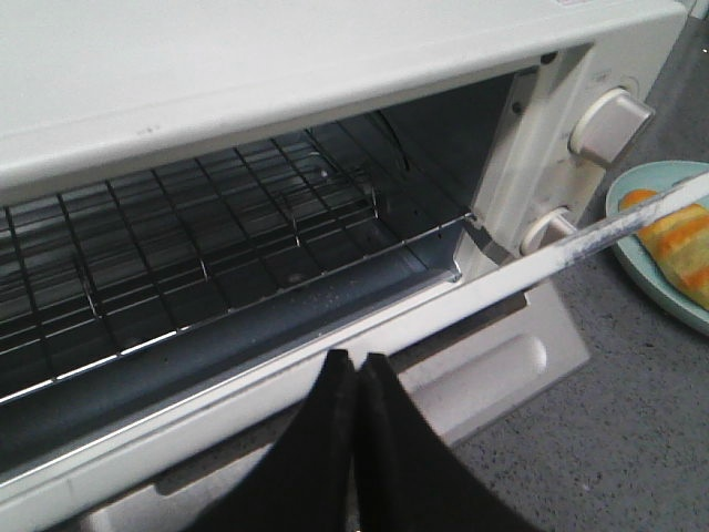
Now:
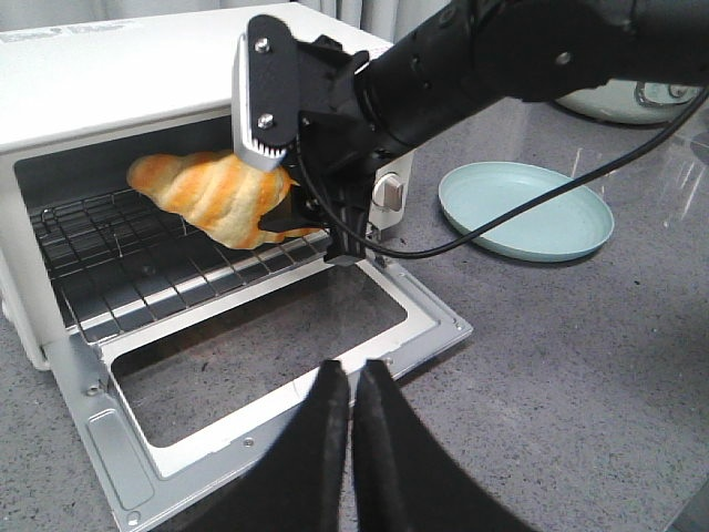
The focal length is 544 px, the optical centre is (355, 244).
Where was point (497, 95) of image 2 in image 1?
moved
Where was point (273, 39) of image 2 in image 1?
moved
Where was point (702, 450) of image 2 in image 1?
out of view
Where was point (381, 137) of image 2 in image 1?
moved
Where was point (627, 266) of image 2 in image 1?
out of view
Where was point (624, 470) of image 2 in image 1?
out of view
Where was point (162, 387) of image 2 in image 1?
out of view
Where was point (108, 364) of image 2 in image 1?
out of view
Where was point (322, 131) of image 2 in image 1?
out of view
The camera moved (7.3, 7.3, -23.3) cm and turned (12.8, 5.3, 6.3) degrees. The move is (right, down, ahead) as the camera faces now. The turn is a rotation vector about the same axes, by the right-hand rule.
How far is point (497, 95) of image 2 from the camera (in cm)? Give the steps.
Match in image 1: it moved, so can't triangulate
Depth ≈ 26.8 cm
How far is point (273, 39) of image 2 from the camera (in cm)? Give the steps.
Match in image 1: it moved, so can't triangulate
Depth ≈ 27.3 cm
